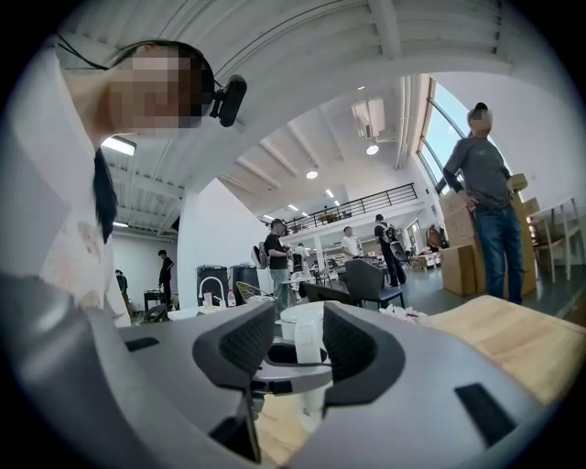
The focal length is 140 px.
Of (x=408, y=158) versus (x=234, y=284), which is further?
(x=408, y=158)

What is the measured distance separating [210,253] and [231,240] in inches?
31.55

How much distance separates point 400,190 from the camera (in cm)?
496.7

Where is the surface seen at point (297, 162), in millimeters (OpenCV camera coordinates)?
(76, -3553, 6439)

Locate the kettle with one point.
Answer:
[301, 323]

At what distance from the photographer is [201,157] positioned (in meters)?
1.724

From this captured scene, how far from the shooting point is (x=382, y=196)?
5.452 m

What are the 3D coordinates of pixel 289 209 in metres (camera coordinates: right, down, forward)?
(-0.343, -1.460, 8.107)

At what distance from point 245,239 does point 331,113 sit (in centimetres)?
517.5

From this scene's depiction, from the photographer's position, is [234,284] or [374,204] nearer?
[234,284]

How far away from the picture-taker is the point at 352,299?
1.060 metres

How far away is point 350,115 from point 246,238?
556.5cm

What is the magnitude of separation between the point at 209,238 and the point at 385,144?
7.200m

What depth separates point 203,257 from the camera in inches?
90.64

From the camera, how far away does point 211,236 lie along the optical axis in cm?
262.1

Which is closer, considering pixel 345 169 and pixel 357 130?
pixel 357 130

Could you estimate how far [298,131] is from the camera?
4683 mm

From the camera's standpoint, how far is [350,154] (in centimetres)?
586.9
